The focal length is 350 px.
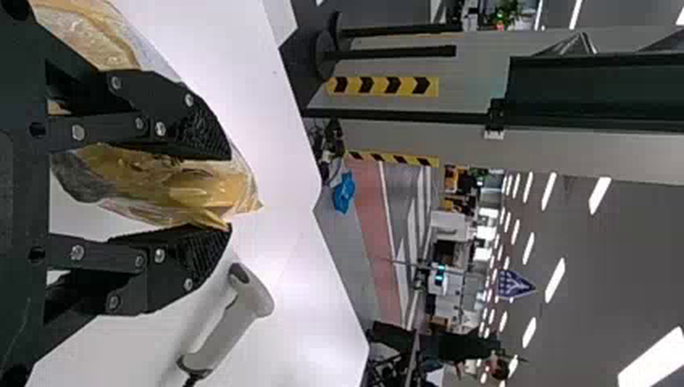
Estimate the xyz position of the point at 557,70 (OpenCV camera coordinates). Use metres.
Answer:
(0.837, -0.475, 1.350)

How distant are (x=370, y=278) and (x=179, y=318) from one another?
4.066 metres

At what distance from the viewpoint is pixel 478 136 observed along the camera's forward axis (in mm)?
2399

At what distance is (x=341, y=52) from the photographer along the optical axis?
2.316 metres

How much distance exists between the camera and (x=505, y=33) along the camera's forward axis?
2582 millimetres

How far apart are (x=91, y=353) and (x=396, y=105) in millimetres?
2326

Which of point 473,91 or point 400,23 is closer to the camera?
point 473,91

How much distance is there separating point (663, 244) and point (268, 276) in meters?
4.104

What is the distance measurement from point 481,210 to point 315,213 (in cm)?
969.9

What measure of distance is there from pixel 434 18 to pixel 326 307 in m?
6.866

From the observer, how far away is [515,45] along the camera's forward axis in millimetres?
2430

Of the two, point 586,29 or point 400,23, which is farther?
point 400,23

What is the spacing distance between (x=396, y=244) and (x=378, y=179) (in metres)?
1.769

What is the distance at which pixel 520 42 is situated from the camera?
96.44 inches

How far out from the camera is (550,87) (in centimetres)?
137.7

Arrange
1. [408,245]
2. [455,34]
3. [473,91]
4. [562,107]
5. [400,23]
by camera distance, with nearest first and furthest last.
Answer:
[562,107]
[473,91]
[455,34]
[400,23]
[408,245]

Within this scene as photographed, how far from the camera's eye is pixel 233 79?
19.83 inches

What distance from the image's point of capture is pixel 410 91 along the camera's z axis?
2319mm

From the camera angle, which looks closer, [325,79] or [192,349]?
[192,349]

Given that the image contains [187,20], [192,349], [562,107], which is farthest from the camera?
[562,107]

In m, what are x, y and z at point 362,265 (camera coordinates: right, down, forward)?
(0.228, 0.841, 4.008)

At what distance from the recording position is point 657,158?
2.099 meters

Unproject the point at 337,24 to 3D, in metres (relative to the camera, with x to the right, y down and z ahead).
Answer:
(-0.031, -1.233, 2.571)
